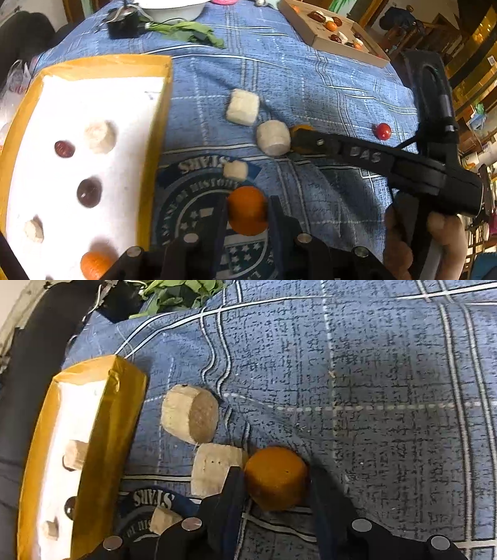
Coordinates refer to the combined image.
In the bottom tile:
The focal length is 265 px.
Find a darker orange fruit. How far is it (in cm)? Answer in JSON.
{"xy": [276, 483], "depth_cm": 11.5}
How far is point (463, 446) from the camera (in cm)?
10.3
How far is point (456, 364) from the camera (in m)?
0.116
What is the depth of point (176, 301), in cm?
23.6
